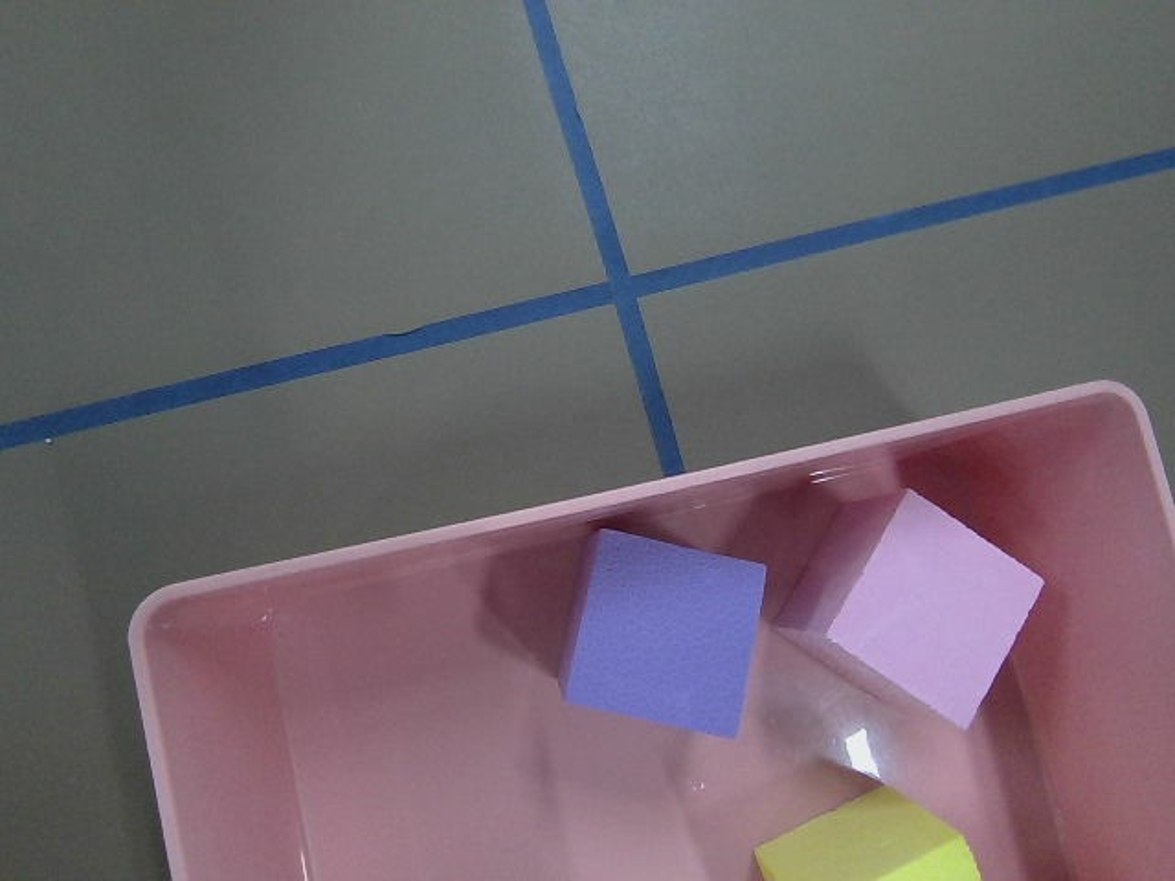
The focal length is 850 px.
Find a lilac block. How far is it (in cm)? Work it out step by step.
Position in the image: (667, 613)
Edge pixels: (578, 613), (751, 652)
Size in the image = sqrt((751 - 578)^2 + (652 - 613)^2) = 177 px
Physical size ≈ 6.3 cm
Depth = focal length * physical size / size in the image = 850 * 6.3 / 177 = 30.3 cm
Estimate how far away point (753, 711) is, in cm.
35.7
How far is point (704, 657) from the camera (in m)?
0.299
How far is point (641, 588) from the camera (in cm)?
30.0
